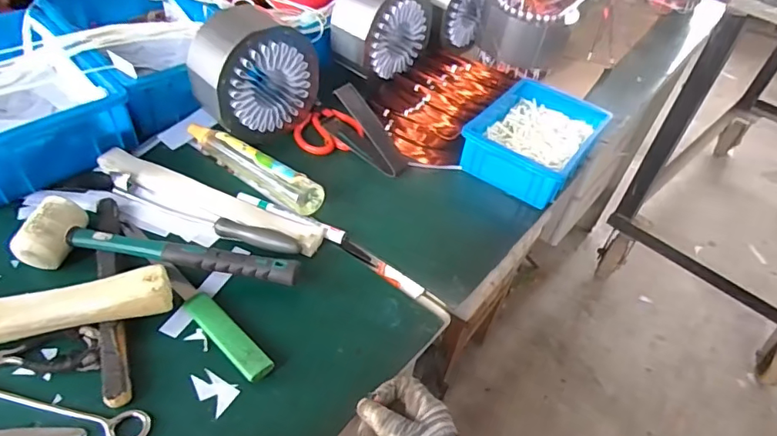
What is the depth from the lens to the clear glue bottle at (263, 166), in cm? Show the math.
Edges: (187, 131), (323, 205)
Real size across the view ≈ 19.4 cm
Size in the image = sqrt((323 - 187)^2 + (205 - 131)^2) = 155 px
Focal length ≈ 510 px
Distance from the camera = focal length * real size / size in the image = 510 * 19.4 / 155 = 63.8 cm
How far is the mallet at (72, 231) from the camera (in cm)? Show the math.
Edges: (27, 216), (289, 285)
Real size across the view ≈ 28.8 cm
Size in the image = sqrt((289 - 27)^2 + (285 - 216)^2) = 271 px
Distance from the camera = focal length * real size / size in the image = 510 * 28.8 / 271 = 54.2 cm
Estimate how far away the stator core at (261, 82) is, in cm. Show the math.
Edges: (253, 5), (253, 143)
Real size across the view ≈ 18.1 cm
Size in the image = 143 - 5 = 138 px
Distance from the camera = focal length * real size / size in the image = 510 * 18.1 / 138 = 66.9 cm
